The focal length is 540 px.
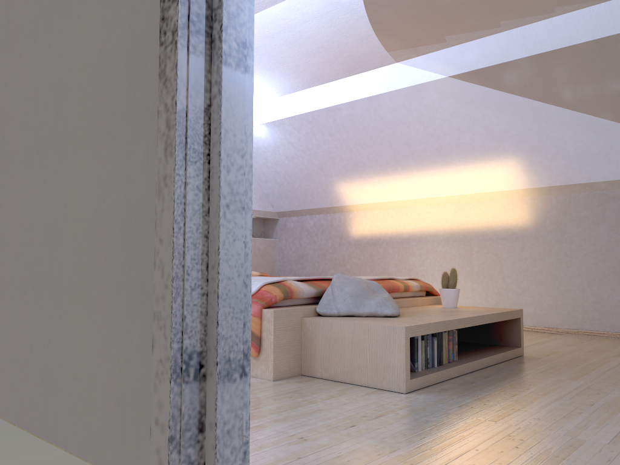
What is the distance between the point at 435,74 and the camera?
4.62 m

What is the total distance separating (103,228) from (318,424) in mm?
1031

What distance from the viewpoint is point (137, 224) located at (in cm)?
150

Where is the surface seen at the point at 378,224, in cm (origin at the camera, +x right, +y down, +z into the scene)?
(78, -9, 607)

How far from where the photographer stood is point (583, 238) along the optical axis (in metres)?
4.65

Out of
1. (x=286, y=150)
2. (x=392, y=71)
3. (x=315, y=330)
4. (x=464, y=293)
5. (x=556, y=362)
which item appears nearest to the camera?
(x=315, y=330)

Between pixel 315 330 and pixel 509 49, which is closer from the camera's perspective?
pixel 315 330

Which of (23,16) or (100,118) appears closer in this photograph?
(100,118)

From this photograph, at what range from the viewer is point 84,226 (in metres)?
1.71

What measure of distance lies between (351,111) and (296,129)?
776mm

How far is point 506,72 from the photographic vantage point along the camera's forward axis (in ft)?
14.1

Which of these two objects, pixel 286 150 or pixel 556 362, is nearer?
pixel 556 362

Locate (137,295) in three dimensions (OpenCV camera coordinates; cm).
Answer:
(-47, 17, 148)

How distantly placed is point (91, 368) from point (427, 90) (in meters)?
3.94

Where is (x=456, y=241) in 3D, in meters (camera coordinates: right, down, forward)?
(1.48, 0.09, 5.43)

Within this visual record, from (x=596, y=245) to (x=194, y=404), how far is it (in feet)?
14.5

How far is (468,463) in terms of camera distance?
158 cm

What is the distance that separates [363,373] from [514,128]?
2938 mm

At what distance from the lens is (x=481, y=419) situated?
6.69 feet

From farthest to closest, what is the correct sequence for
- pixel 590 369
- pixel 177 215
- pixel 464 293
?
pixel 464 293
pixel 590 369
pixel 177 215

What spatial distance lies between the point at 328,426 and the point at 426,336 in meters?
1.00

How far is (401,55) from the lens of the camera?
4.57 meters

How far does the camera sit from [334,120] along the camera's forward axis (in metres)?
5.52
